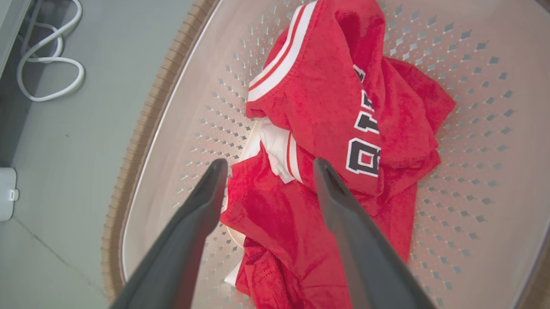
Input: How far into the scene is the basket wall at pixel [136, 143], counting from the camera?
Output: ~0.151 m.
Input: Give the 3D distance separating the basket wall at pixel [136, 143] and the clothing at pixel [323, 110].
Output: ~0.135 m.
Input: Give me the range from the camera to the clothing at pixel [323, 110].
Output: ~0.168 m.
